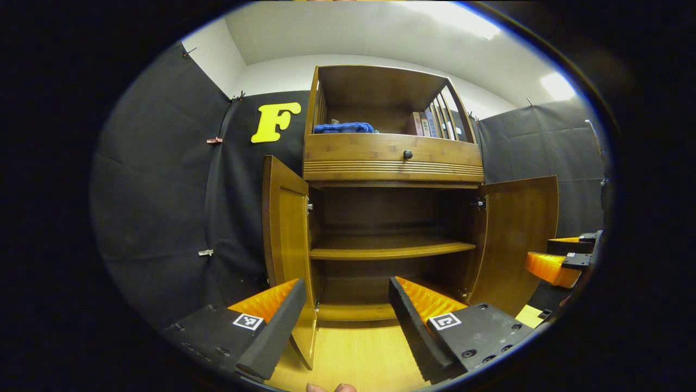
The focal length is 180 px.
How far is the spot at column 252, row 209 from where the picture was taken? Answer in a sentence.
Answer: The range from the camera to the spot at column 252, row 209 is 85.9 cm.
How far is the spot at column 283, row 190 from where the picture was taken? Answer in a sentence.
Answer: The range from the camera to the spot at column 283, row 190 is 23.2 cm.
How far is the spot at column 205, row 163 from where the picture was taken? Answer in a sentence.
Answer: The range from the camera to the spot at column 205, row 163 is 71.7 cm.
How far is the spot at column 429, row 228 from where the picture was taken? Answer in a sentence.
Answer: The range from the camera to the spot at column 429, row 228 is 75.5 cm.
How far is the spot at column 272, row 122 from where the picture was taken? Answer in a sentence.
Answer: The range from the camera to the spot at column 272, row 122 is 90.9 cm.
How far is the spot at column 333, row 230 from where the picture was taken? Answer in a sentence.
Answer: The range from the camera to the spot at column 333, row 230 is 78.8 cm.
Quick one: depth of the spot at column 460, row 149? Answer in a sentence.
Answer: The range from the camera to the spot at column 460, row 149 is 44.3 cm.
